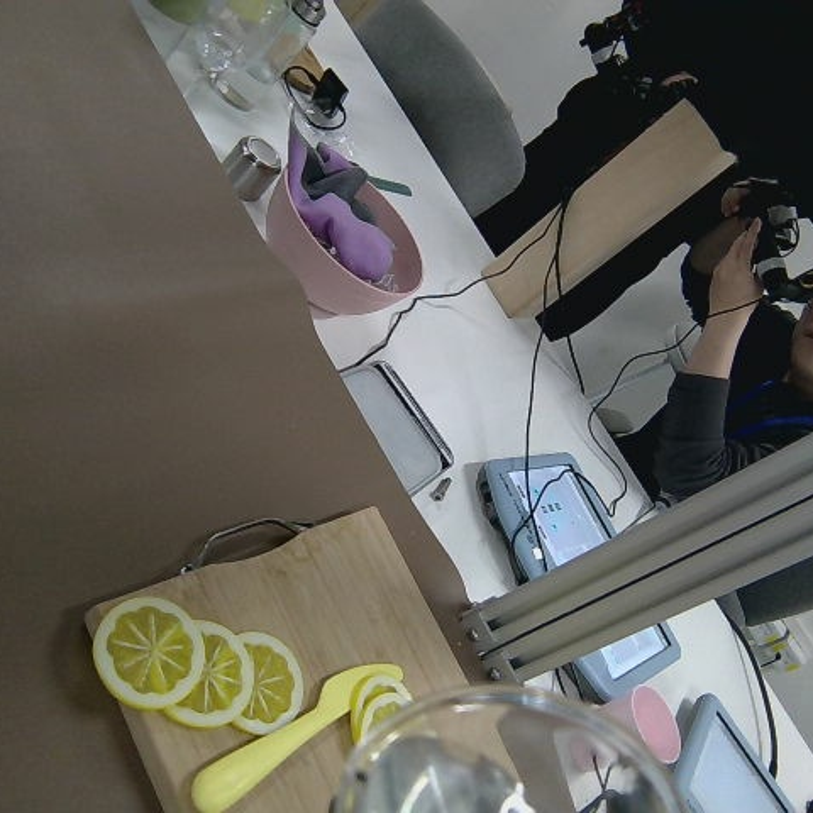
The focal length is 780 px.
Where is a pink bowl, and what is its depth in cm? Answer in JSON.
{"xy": [332, 288], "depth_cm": 81.6}
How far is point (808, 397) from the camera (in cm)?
125.0
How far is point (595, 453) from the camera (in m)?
1.21
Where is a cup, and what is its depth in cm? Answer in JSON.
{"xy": [642, 710], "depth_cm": 77.6}
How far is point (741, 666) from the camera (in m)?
1.16
